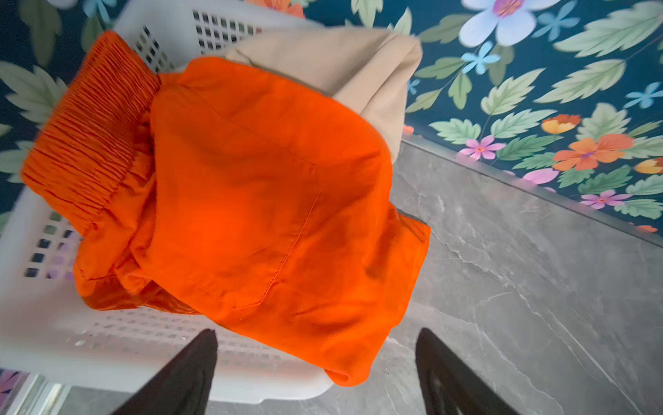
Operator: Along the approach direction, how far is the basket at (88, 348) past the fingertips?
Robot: Around 4.7 cm forward.
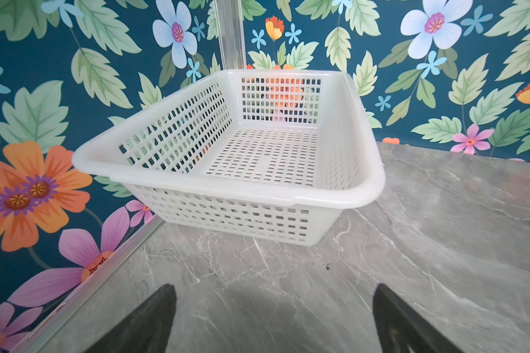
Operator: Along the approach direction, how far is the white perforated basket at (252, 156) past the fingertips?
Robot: Around 27.7 cm forward.
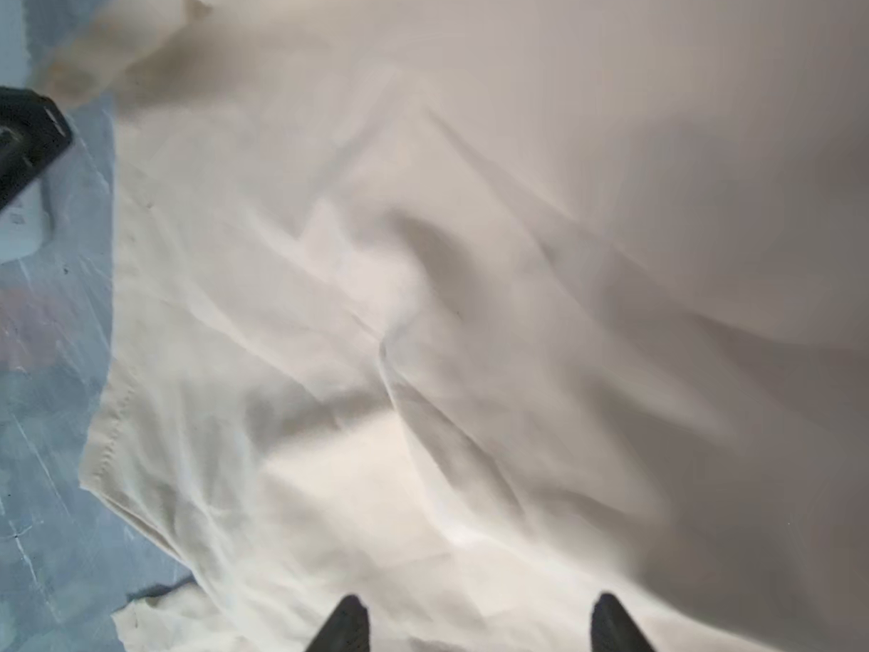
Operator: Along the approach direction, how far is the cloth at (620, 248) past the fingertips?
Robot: Around 8.1 cm forward.
